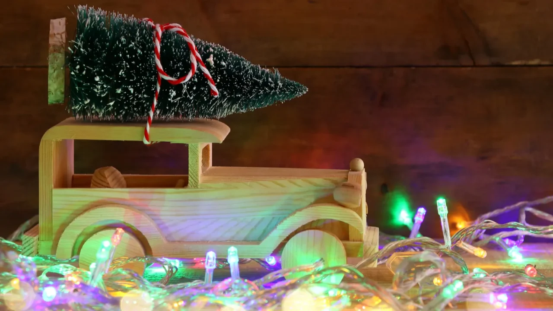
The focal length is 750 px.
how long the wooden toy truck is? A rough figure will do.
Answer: 18 cm.
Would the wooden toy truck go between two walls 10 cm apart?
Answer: Yes.
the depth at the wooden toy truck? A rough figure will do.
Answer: 40 cm.
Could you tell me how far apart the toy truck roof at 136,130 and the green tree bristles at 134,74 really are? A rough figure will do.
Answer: 3 cm.
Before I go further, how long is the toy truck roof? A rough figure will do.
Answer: 9 cm.
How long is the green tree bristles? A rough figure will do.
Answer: 12 cm.
